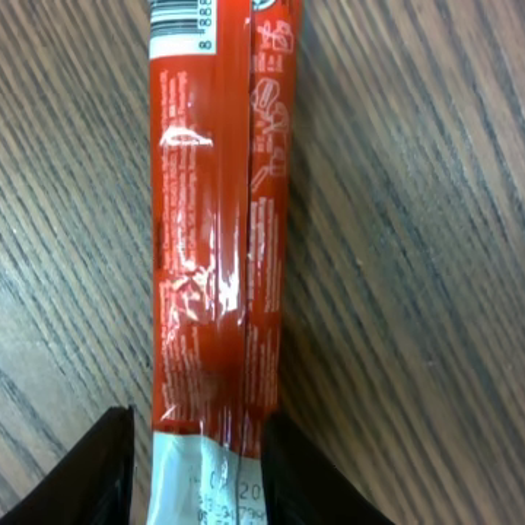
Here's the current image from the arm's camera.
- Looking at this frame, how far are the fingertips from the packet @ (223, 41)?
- 7.6 centimeters
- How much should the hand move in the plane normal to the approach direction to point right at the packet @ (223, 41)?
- 0.4 centimeters to the right / 7.2 centimeters up
